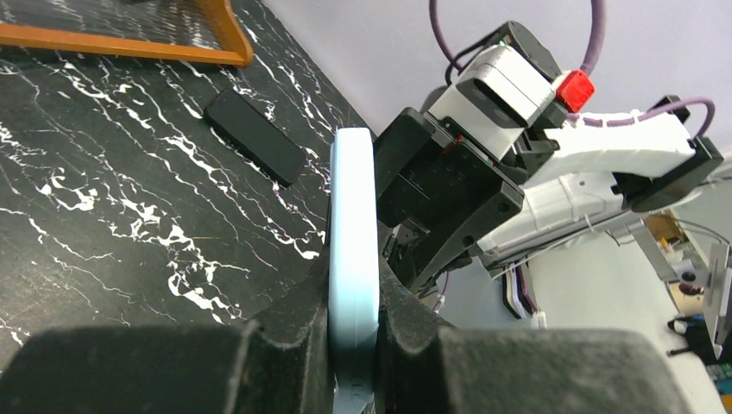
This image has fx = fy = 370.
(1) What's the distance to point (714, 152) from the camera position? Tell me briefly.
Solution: 38.9 cm from the camera.
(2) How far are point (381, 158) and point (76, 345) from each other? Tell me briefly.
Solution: Approximately 20.9 cm.
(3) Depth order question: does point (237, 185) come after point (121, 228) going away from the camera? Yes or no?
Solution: Yes.
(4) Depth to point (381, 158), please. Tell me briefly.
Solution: Looks like 23.9 cm.
